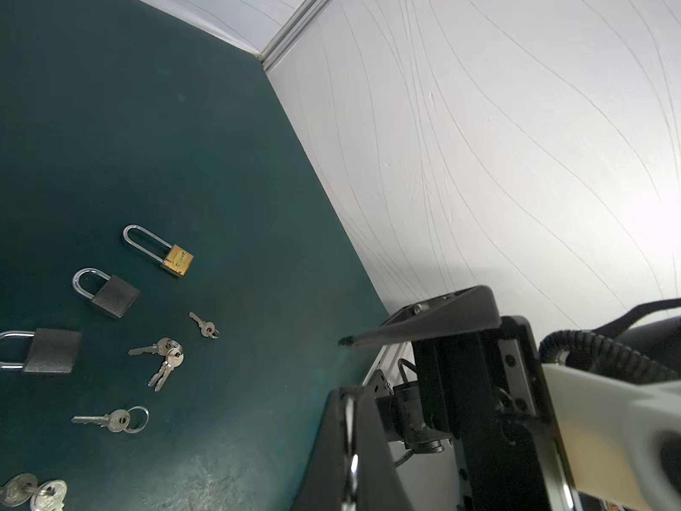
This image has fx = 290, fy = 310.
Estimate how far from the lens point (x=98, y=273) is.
The depth of point (x=98, y=273) is 278 millimeters.
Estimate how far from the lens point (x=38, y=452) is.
The depth of point (x=38, y=452) is 215 millimeters.
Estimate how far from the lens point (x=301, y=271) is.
The depth of point (x=301, y=271) is 527 millimeters.
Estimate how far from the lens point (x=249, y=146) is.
The depth of point (x=249, y=146) is 545 millimeters.
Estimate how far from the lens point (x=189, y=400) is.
The depth of point (x=189, y=400) is 304 millimeters.
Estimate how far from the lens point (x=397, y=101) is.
The depth of point (x=397, y=101) is 651 millimeters.
